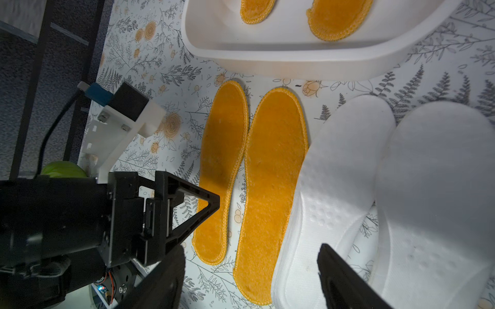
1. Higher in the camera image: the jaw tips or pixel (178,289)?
the jaw tips
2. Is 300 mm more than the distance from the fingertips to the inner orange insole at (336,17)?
yes
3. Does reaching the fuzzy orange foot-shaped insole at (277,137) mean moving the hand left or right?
right
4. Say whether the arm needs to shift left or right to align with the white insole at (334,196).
right
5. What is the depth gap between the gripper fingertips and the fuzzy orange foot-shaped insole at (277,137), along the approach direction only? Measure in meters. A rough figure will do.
0.13 m
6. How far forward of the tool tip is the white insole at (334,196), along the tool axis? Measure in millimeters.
77 mm
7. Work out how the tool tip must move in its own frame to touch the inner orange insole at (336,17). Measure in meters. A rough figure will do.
right by 0.09 m / up by 0.13 m / forward by 0.17 m
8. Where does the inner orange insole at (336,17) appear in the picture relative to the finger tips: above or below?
above
